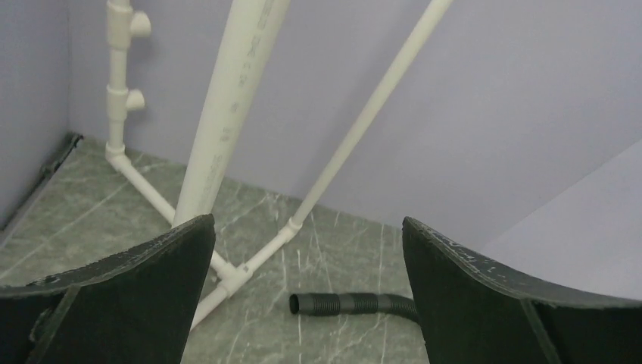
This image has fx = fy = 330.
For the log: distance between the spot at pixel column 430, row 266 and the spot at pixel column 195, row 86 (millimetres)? 641mm.
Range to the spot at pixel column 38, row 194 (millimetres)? 574mm.
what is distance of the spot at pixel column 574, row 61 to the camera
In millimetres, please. 637mm.
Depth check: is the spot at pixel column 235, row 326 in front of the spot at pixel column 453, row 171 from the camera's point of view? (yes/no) Yes.
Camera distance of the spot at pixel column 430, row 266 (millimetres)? 109mm.
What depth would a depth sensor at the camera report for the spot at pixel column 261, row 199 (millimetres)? 812mm.
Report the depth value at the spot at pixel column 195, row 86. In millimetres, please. 642mm.
